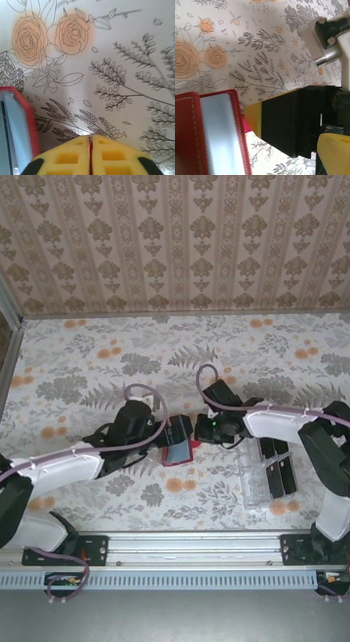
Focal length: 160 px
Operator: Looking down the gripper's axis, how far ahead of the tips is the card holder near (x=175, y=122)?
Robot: 0.3 inches
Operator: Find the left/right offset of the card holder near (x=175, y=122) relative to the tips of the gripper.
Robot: Left by 1.8 inches
